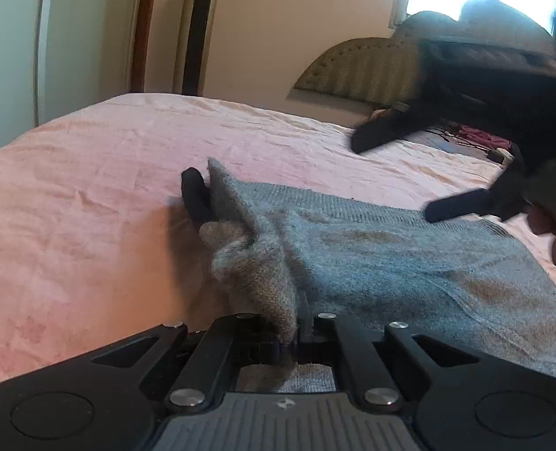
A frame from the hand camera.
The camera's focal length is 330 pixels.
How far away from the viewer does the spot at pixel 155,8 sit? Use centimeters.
121.7 cm

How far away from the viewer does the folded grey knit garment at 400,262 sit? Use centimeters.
26.3 cm

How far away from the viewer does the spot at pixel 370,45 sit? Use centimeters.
129.6 cm

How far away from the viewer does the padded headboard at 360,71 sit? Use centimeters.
135.7 cm

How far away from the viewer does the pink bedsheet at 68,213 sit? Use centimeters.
26.0 cm

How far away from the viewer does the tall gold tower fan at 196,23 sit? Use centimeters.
108.2 cm

